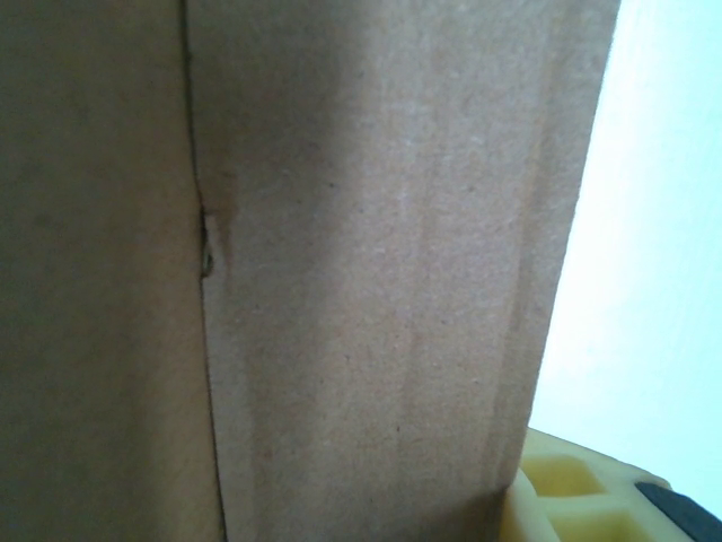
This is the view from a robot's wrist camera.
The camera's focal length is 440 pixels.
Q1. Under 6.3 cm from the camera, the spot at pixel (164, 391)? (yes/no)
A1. yes

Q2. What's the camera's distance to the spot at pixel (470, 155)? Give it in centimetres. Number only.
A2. 4.8

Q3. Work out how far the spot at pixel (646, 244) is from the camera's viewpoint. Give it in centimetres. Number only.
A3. 15.4

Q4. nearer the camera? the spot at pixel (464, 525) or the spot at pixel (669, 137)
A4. spot at pixel (464, 525)

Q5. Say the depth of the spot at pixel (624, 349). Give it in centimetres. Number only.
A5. 16.6

